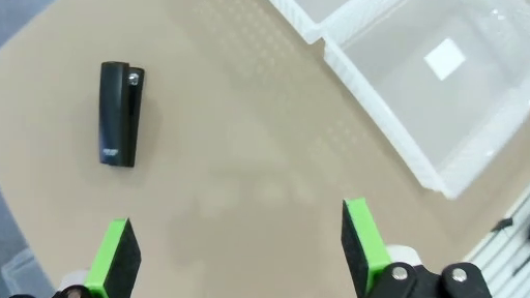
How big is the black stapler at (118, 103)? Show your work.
Physical size ≈ 11.3 cm
Edges: (112, 165), (123, 62)
Apparent size = sqrt((123 - 112)^2 + (165 - 62)^2) = 104 px
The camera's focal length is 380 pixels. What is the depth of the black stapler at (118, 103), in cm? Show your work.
Distance from the camera = focal length * physical size / apparent size = 380 * 11.3 / 104 = 41.3 cm
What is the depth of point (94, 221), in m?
0.424
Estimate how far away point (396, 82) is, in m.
0.401
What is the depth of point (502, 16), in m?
0.391
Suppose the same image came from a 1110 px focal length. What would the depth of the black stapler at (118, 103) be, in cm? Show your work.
Distance from the camera = focal length * physical size / apparent size = 1110 * 11.3 / 104 = 120.6 cm
